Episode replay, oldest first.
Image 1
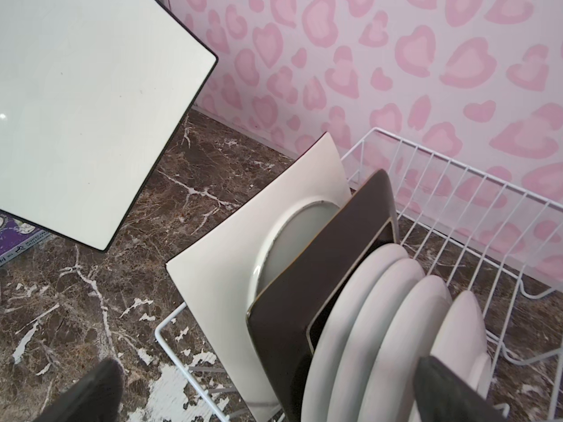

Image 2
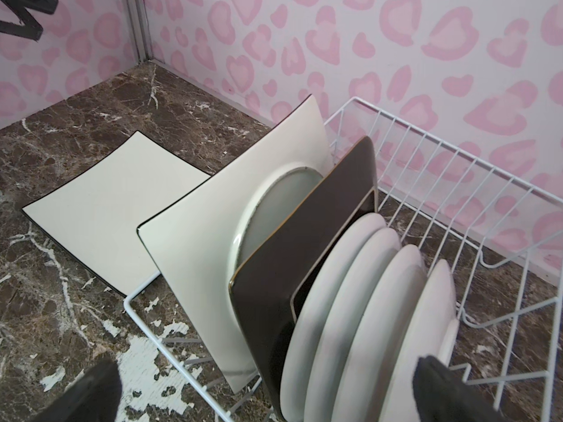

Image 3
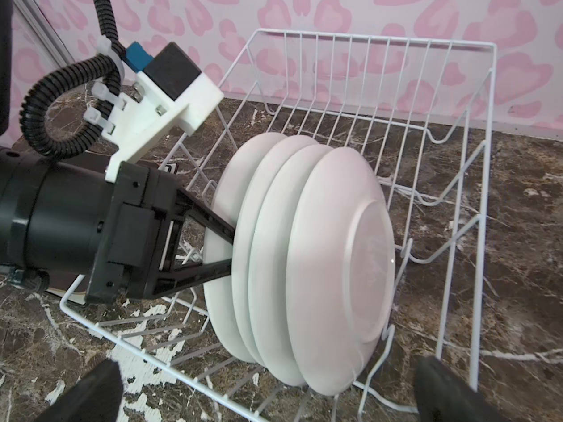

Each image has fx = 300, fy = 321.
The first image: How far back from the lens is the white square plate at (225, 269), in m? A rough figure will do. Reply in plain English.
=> Seen from the camera, the white square plate at (225, 269) lies at a depth of 0.23m.
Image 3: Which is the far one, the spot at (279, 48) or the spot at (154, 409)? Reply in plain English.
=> Out of the spot at (279, 48) and the spot at (154, 409), the one further from the camera is the spot at (279, 48).
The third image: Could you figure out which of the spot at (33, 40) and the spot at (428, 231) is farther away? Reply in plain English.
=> Of the spot at (33, 40) and the spot at (428, 231), the more distant from the viewpoint is the spot at (33, 40).
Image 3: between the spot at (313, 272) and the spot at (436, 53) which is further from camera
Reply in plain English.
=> Measured from the camera, the farther of the spot at (313, 272) and the spot at (436, 53) is the spot at (436, 53).
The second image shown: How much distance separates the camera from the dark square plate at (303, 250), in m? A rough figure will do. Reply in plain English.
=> The dark square plate at (303, 250) appears at a camera distance of 0.22m.
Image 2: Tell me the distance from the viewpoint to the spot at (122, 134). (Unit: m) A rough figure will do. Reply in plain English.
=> The spot at (122, 134) lies at roughly 0.54m from the camera.
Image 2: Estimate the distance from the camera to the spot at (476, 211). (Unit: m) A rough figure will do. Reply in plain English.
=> The spot at (476, 211) lies at roughly 0.52m from the camera.
